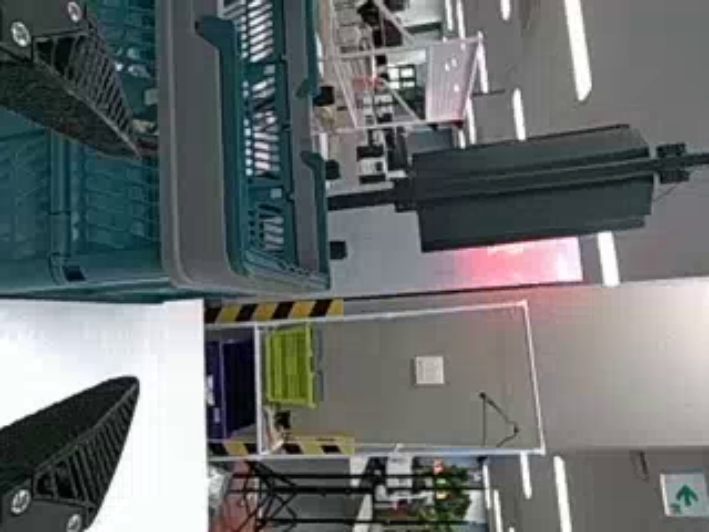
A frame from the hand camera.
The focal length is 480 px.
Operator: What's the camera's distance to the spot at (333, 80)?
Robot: 7.1 ft
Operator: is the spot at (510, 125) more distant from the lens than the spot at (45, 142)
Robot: yes
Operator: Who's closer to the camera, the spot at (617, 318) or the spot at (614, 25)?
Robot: the spot at (617, 318)
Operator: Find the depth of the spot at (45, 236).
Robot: 1.1 ft
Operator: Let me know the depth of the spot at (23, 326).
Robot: 1.3 ft
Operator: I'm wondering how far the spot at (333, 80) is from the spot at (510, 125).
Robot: 14.0 ft
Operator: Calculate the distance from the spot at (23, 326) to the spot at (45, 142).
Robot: 0.5 ft
